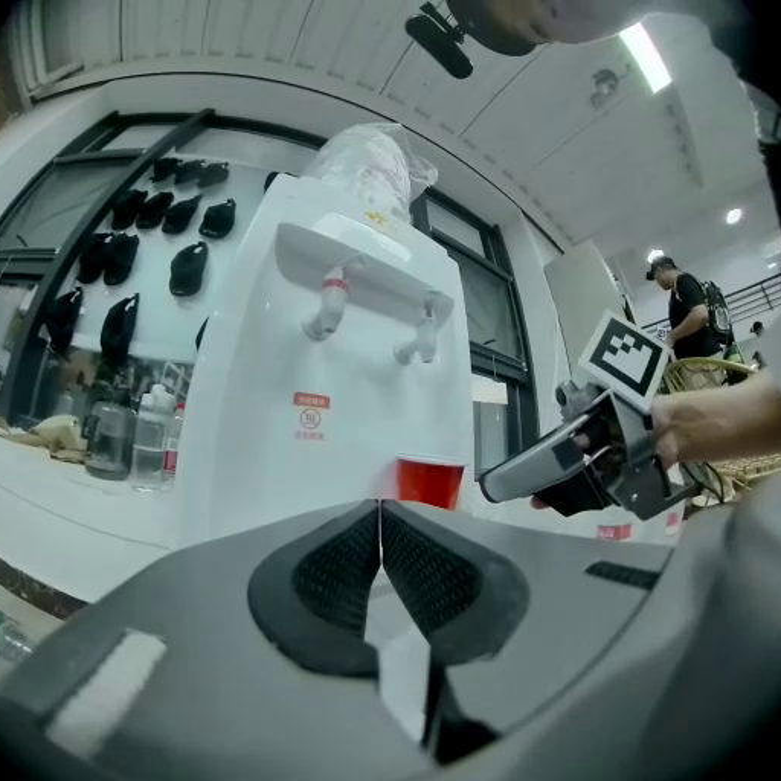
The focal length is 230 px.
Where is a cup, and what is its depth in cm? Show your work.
Location: (429, 481)
Endpoints: (397, 473), (458, 486)
Apparent size = sqrt((458 - 397)**2 + (486 - 473)**2) = 62 px
Real size ~ 6.3 cm
Distance = focal length * real size / apparent size = 230 * 6.3 / 62 = 23.4 cm
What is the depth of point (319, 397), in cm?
21.1
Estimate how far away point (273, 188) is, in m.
0.195
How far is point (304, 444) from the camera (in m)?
0.193
